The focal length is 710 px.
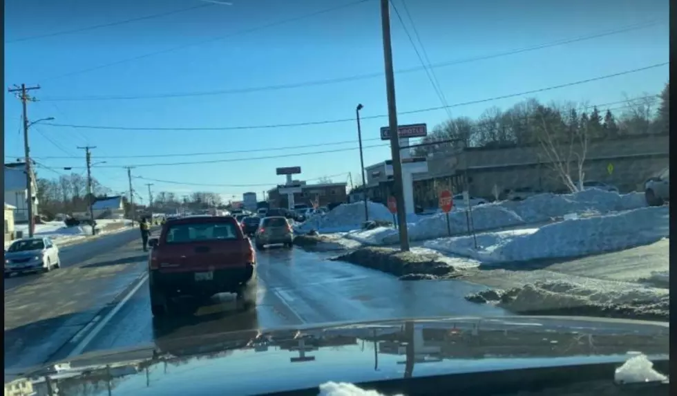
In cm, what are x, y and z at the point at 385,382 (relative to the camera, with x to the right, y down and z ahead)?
(25, 96, 374)

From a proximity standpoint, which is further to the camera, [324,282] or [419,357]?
[324,282]

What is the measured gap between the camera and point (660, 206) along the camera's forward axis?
2570cm

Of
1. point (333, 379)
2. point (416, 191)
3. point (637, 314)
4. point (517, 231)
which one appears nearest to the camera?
point (333, 379)

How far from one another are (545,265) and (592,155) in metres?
36.2

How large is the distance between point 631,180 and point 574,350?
2045 inches

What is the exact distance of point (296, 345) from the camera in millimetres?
5090

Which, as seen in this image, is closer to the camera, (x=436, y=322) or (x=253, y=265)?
(x=436, y=322)

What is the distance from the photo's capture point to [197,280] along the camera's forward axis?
12781mm

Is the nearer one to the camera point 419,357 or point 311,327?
point 419,357

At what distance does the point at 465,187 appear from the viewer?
64500mm

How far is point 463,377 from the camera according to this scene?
3.78 m

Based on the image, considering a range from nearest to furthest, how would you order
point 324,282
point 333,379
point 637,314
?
point 333,379, point 637,314, point 324,282

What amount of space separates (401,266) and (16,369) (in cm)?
1171

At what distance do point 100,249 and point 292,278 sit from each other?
27275mm

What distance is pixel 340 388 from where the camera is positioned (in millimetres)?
3436

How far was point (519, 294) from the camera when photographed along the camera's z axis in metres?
11.4

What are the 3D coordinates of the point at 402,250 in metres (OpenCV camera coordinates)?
(1.95, 1.61, 21.86)

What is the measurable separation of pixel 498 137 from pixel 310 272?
180 feet

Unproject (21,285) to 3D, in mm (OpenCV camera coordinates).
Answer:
(-9962, 2738, 22484)

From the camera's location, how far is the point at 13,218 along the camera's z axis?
222 feet

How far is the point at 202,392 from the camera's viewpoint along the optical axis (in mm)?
3729

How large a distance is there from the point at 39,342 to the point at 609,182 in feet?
172
